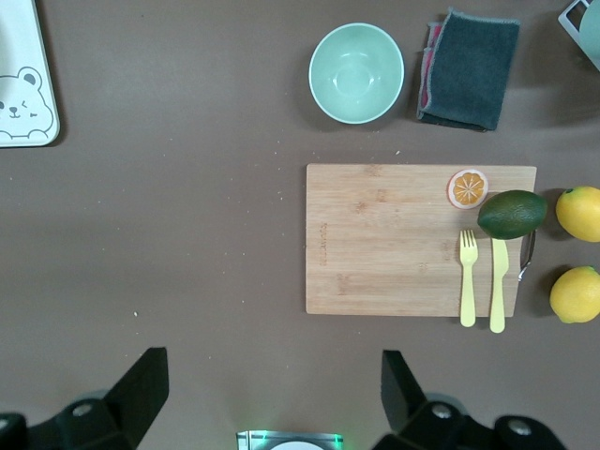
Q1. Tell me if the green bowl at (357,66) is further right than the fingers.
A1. yes

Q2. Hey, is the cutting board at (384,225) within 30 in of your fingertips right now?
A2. yes

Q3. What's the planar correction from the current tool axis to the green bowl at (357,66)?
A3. right 3.5 in / up 9.4 in

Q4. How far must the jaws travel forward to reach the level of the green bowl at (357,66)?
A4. 14.0 in

